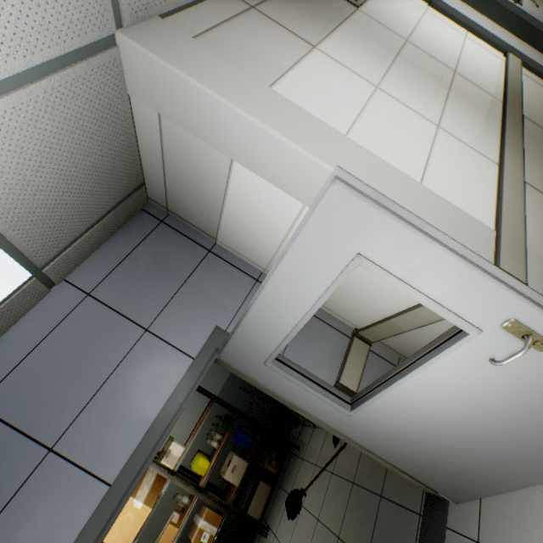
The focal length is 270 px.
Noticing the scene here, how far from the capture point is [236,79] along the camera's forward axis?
4.59 ft

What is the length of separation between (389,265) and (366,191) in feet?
1.14

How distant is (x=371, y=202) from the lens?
3.64 feet

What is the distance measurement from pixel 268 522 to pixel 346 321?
3939 mm

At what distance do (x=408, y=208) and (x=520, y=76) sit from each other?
2684 millimetres

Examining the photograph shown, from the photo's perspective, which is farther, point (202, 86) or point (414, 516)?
point (414, 516)

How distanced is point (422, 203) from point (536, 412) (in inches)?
47.7

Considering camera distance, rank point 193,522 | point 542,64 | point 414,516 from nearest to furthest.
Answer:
point 414,516, point 542,64, point 193,522

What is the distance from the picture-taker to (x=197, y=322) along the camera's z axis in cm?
209

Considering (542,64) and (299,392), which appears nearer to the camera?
(299,392)

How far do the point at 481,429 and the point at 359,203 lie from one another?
1.50 m

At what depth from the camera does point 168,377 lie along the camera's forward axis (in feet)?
6.18

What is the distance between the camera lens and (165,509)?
439cm

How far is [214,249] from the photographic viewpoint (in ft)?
7.85

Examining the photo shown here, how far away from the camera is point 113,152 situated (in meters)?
1.70

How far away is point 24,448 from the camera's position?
154 centimetres

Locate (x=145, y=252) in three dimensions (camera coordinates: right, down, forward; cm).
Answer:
(-103, -16, 221)

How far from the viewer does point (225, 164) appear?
165cm

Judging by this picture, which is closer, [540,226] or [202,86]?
[202,86]

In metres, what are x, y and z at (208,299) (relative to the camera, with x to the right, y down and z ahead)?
(-0.51, 0.22, 2.19)

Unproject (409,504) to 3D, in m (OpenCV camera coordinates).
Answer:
(1.18, 1.99, 2.32)

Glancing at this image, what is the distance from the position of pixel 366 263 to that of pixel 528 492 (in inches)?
73.2

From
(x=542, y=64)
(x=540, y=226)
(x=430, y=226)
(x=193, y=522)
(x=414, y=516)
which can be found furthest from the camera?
(x=193, y=522)
